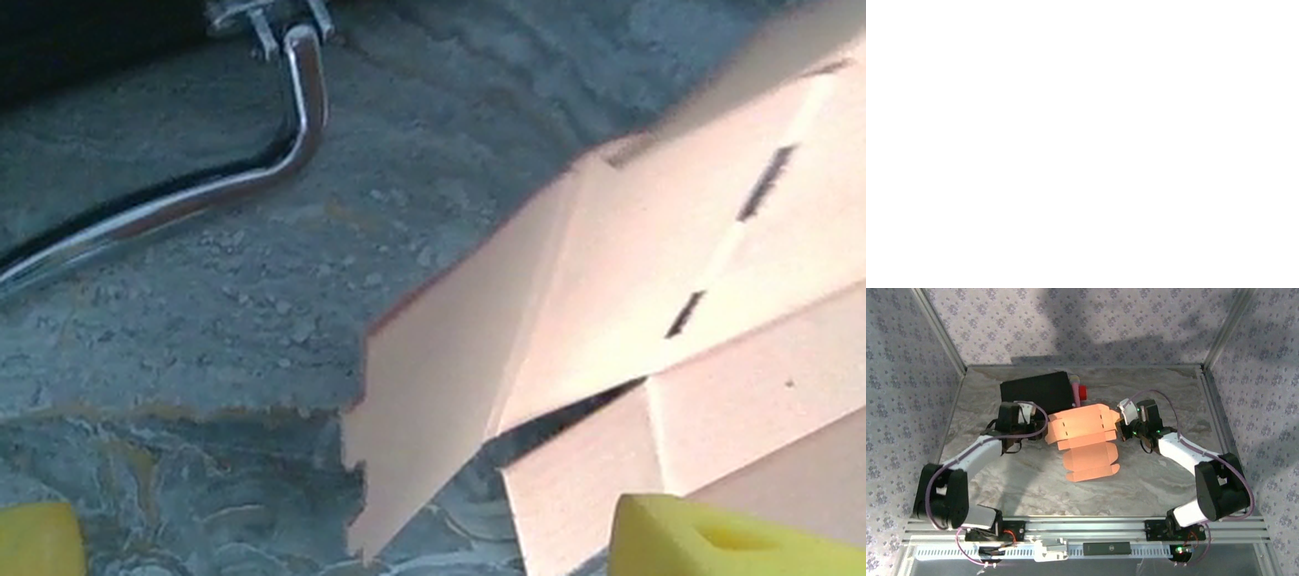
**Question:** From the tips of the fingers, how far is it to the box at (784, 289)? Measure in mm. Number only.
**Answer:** 148

